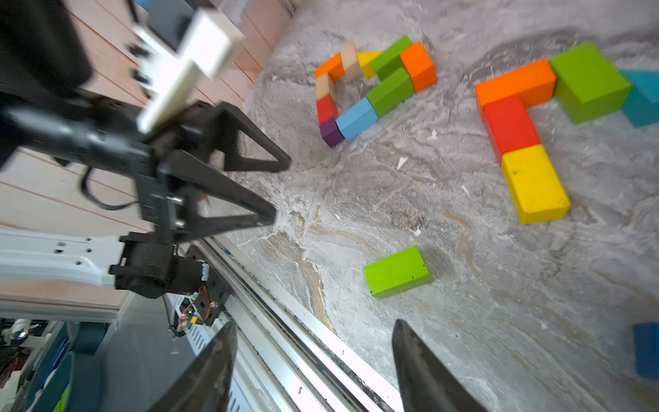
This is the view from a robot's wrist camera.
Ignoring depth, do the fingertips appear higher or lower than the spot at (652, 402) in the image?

In the image, the fingertips appear higher than the spot at (652, 402).

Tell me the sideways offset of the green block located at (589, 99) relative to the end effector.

About 23.4 centimeters right.

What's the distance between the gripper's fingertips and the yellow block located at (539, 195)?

Distance is 21.9 centimeters.

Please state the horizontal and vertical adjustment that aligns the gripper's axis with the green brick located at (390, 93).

Go 10.4 centimeters right and 7.2 centimeters up.

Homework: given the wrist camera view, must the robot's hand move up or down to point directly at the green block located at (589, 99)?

Go up to aim at the green block located at (589, 99).

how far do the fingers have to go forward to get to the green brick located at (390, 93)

Still 30.4 centimeters.

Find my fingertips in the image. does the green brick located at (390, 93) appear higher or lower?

The green brick located at (390, 93) is higher in the image.

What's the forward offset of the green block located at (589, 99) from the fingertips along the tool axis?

Around 15.4 centimeters forward.

